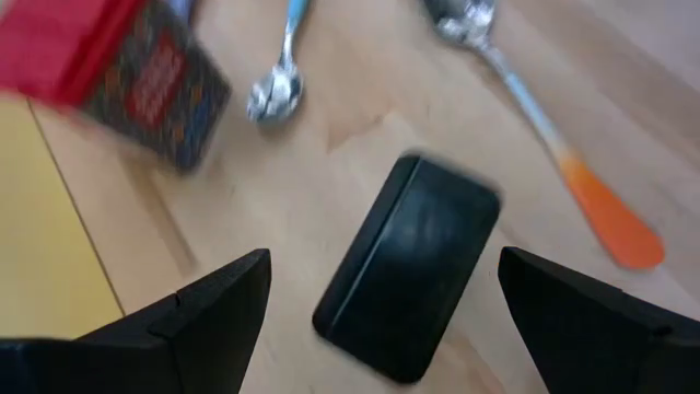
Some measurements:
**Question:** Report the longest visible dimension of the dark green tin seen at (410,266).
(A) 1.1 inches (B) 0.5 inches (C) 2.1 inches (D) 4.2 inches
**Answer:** (C) 2.1 inches

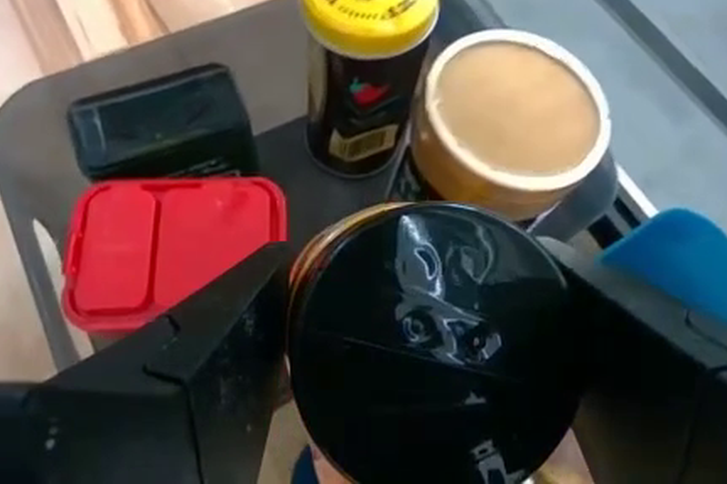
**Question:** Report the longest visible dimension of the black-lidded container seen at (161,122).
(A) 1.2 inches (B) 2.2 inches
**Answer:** (B) 2.2 inches

